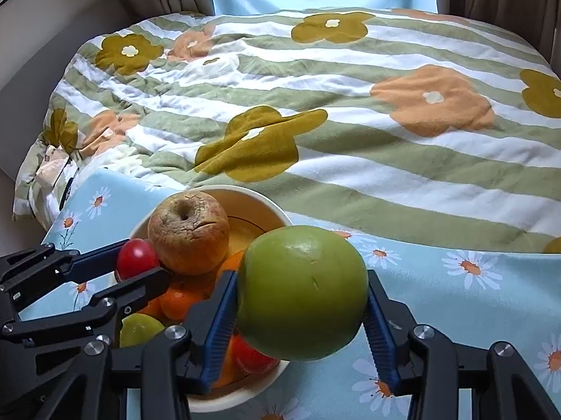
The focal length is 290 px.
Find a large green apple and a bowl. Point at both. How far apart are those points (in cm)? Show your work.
Large green apple: at (302, 287), depth ≈ 9.9 cm
Bowl: at (253, 214), depth ≈ 25.5 cm
Gap across the image ≈ 4.6 cm
Depth gap = 25.5 - 9.9 = 15.6 cm
Straight-line distance = √(gap across the image² + depth gap²) = √(4.6² + 15.6²) = 16.3 cm
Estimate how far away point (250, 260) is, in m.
0.109
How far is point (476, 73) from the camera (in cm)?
58.2
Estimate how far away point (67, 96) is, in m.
0.809
